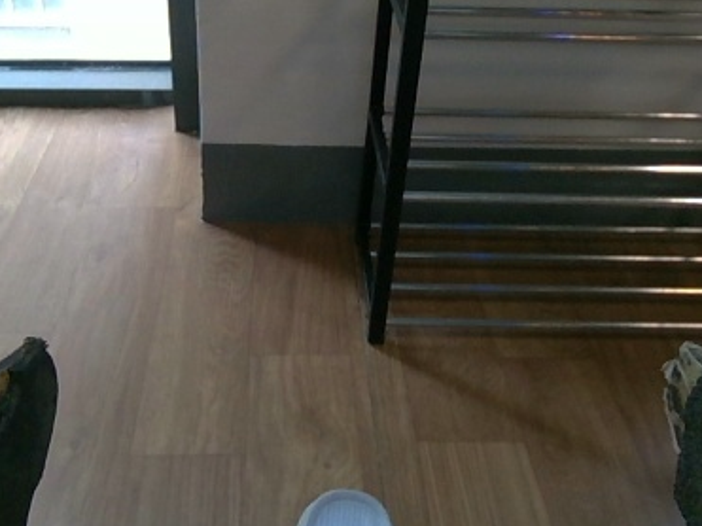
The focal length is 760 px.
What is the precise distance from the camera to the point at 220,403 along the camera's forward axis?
747mm

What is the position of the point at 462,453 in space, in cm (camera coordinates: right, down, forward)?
(10.2, 17.5, 72.7)

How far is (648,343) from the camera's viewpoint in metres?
0.86

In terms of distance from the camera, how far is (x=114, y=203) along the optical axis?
1035 mm

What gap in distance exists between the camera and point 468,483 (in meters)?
0.70

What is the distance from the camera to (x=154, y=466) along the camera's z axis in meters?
0.69

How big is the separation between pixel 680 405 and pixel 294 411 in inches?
26.17

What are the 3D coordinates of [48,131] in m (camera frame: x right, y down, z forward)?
(-0.504, -0.218, 1.207)

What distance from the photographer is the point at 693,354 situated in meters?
0.10

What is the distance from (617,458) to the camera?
740 millimetres

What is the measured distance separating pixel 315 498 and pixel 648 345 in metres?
0.41

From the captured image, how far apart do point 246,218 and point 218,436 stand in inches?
13.20

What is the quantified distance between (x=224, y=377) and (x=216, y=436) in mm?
73

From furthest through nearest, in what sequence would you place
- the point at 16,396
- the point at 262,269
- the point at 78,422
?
1. the point at 262,269
2. the point at 78,422
3. the point at 16,396

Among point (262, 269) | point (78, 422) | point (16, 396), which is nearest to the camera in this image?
point (16, 396)

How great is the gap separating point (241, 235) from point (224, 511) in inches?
15.94

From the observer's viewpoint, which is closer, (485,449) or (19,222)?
(485,449)

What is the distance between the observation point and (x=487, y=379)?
799mm

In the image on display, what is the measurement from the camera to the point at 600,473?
2.381 ft

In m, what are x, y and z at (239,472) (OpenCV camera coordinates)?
(-0.101, 0.187, 0.689)

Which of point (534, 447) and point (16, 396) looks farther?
point (534, 447)

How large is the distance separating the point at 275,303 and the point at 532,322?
288 millimetres
